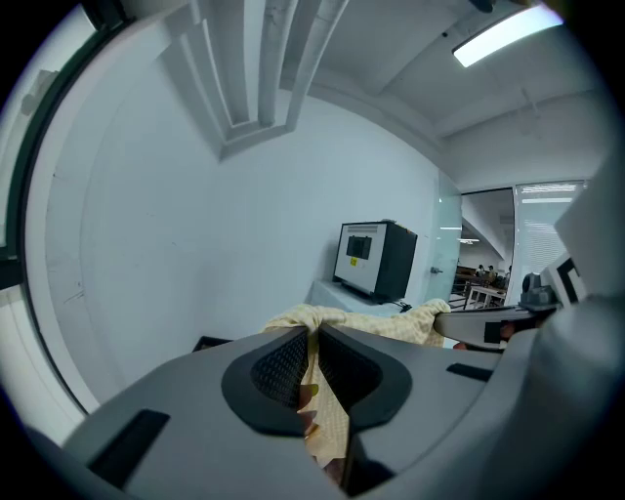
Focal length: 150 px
From the lens, the surface at (289, 187) is about 1131 mm away.
Taking depth into account, the surface at (241, 326) and the surface at (329, 119) are 2098 mm apart.
The surface at (373, 341) sits 77 mm from the camera.
Straight-line distance, the surface at (373, 341) to the surface at (289, 187): 1220 mm.
Judging by eye, the surface at (303, 142) is 1116 mm from the camera.
